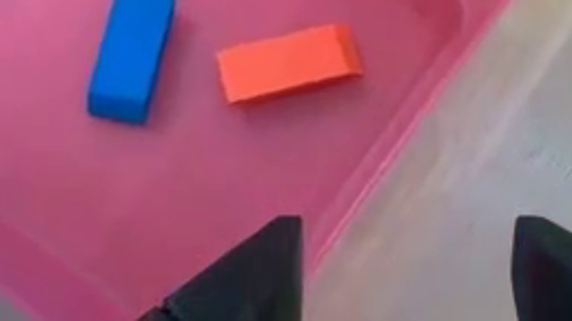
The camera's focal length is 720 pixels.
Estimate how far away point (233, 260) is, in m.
0.087
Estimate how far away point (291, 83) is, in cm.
25.4
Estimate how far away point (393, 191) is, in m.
0.257
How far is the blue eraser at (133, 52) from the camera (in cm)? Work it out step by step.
True span ≈ 2.2 cm
Endpoints: (100, 44), (160, 60)
Apparent span = √((160 - 100)² + (60 - 44)²) = 62 px
Depth = focal length · true span / apparent span = 720 · 2.2 / 62 = 25.5 cm
